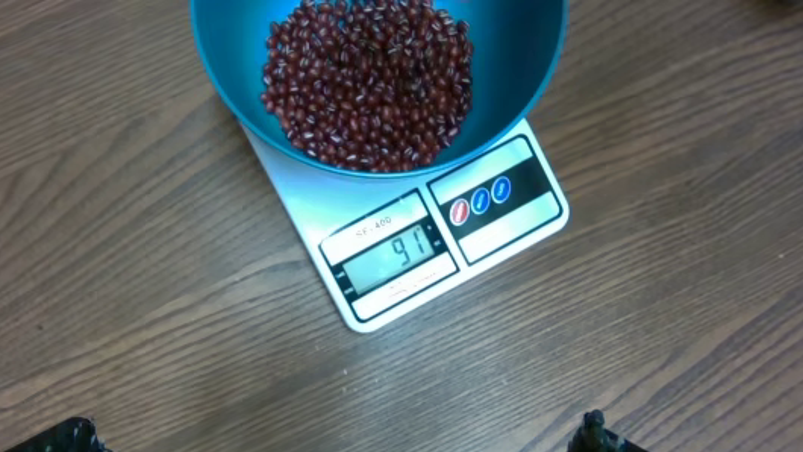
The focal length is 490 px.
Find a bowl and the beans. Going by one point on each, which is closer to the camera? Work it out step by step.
Bowl: pixel (218, 76), depth ≈ 21.8 cm
Beans: pixel (367, 79), depth ≈ 26.6 cm
Depths: 21.8 < 26.6
Closer to the camera: bowl
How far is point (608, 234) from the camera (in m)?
0.311
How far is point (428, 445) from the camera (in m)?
0.298
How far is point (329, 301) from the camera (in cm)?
30.5
